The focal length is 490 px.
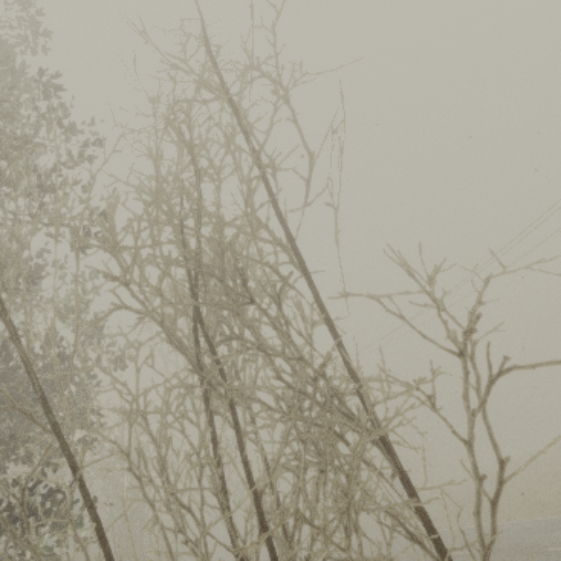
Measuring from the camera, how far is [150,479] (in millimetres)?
5871

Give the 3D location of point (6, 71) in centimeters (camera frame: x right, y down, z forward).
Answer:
(-587, -448, 937)

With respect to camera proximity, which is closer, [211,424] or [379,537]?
[211,424]

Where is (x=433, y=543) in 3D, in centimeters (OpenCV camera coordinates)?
(134, 240, 499)

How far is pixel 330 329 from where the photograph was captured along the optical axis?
585 cm

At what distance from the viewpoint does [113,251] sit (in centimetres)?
528

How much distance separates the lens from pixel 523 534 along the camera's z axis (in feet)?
61.0

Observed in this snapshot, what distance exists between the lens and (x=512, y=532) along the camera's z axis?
1950 cm

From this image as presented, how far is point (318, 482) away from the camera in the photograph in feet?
17.2

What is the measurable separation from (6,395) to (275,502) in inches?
126

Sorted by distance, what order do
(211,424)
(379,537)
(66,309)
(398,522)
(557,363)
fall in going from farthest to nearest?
(379,537) → (66,309) → (211,424) → (398,522) → (557,363)

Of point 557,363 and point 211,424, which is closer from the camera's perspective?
point 557,363

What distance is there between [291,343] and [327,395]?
24.4 inches

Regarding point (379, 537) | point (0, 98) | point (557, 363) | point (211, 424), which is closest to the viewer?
point (557, 363)

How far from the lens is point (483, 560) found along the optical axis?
15.5ft

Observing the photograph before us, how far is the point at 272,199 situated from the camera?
6416 mm

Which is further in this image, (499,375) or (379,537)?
(379,537)

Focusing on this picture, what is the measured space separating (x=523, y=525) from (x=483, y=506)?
7149 mm

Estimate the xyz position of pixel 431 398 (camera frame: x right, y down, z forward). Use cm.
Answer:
(135, 108, 497)
